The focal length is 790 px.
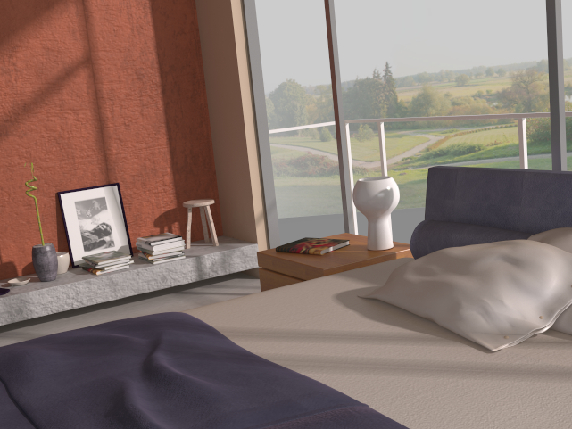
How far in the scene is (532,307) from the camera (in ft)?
7.93

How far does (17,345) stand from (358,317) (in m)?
1.19

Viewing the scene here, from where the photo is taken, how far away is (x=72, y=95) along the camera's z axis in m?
5.64

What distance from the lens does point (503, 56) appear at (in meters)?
21.5

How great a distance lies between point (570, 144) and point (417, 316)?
66.9ft

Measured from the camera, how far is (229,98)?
5.83m

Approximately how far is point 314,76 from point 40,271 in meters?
17.8

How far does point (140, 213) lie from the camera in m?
5.97

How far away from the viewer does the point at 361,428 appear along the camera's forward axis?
181 centimetres

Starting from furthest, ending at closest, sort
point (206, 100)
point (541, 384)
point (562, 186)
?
point (206, 100) → point (562, 186) → point (541, 384)

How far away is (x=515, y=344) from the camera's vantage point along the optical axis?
7.58 feet

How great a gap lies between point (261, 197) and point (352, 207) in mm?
824

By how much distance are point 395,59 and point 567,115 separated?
59.3 feet

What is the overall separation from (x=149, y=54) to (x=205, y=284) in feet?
5.77

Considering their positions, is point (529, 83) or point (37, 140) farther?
point (529, 83)

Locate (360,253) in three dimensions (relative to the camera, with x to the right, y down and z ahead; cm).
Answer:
(36, 19, 377)

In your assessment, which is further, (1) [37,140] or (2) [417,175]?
(2) [417,175]

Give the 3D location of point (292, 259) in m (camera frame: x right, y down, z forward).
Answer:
(0.03, 0.22, 3.81)

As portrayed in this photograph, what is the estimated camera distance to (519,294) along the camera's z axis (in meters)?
2.44

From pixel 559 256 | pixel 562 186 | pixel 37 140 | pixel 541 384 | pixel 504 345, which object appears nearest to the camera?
pixel 541 384

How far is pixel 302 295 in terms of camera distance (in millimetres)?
3104

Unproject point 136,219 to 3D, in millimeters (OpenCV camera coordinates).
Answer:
(-1133, 41, 5952)

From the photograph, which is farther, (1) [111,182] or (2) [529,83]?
(2) [529,83]
